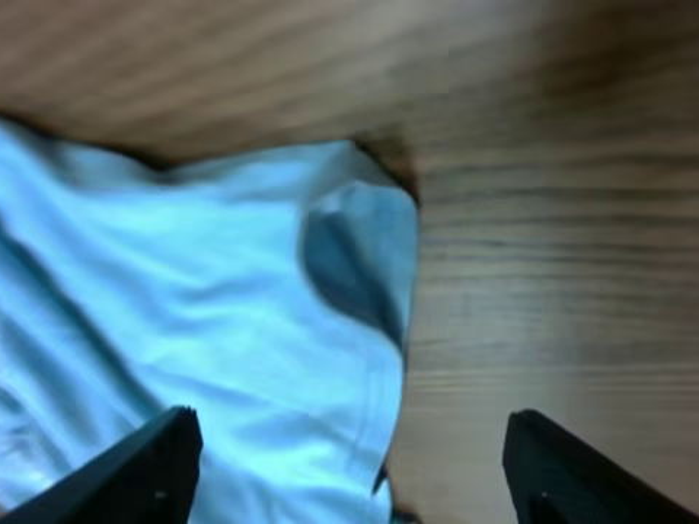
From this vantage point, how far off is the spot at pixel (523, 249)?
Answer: Looks like 14.9 cm.
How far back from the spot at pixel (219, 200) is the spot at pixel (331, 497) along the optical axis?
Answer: Around 8.0 cm deeper.
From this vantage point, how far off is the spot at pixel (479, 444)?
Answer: I'd say 20.5 cm.
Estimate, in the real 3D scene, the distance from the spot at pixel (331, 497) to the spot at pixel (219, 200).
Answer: Around 17.2 cm, point to point.
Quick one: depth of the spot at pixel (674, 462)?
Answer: 17.7 cm, roughly.
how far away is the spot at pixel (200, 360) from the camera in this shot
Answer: It's 23.3 cm away.
